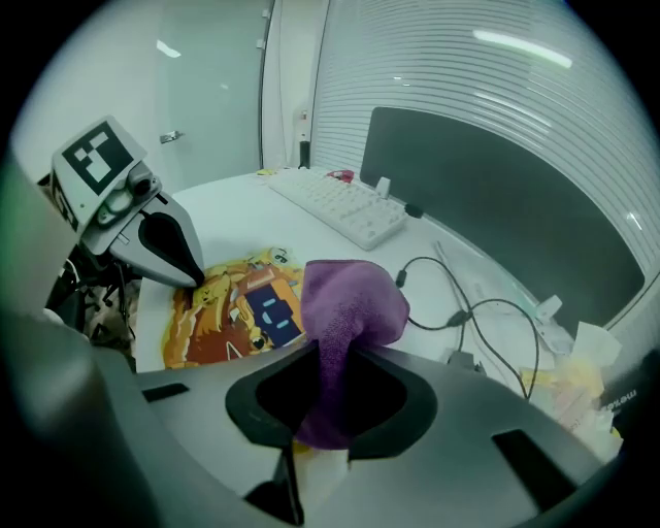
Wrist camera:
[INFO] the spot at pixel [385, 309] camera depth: 11.5 cm
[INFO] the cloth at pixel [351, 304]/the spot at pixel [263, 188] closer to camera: the cloth at pixel [351, 304]
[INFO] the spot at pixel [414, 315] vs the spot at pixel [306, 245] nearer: the spot at pixel [414, 315]
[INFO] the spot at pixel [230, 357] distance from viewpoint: 11.0 cm
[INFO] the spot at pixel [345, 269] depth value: 13.8 cm
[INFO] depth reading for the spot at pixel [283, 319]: 14.6 cm
